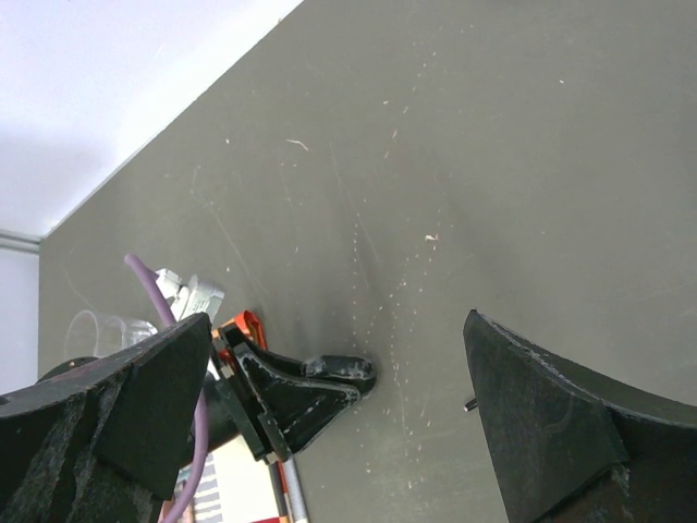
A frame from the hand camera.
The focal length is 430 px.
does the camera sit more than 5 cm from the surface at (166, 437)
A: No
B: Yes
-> B
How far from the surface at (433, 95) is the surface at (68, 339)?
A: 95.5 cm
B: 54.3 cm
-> B
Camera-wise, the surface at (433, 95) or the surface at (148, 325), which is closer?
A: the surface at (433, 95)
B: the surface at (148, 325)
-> A
